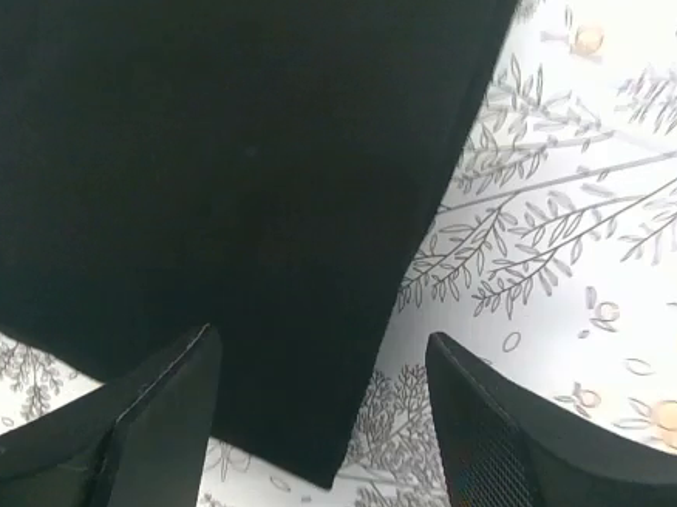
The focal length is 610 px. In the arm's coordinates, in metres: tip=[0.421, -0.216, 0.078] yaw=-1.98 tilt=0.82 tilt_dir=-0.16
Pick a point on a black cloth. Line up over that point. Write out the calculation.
Black cloth: pixel (141, 118)
Spot straight below the gripper: (361, 310)
Error right in the image ~ -0.082 m
Error up in the image ~ 0.067 m
Image right, in the arm's axes = (cos(yaw), sin(yaw)) = (cos(-1.98), sin(-1.98)) = (-0.398, -0.917)
Image up, in the arm's axes = (-sin(yaw), cos(yaw)) = (0.917, -0.398)
Move = error right * image right + error up * image up = -0.082 * (-0.398, -0.917) + 0.067 * (0.917, -0.398) = (0.094, 0.049) m
Goal = tip + move = (0.421, -0.216) + (0.094, 0.049) = (0.515, -0.167) m
Length of the move = sqrt(0.094**2 + 0.049**2) = 0.106 m
Lined up before the move (within 0.02 m)? 0.106 >= 0.02, so no
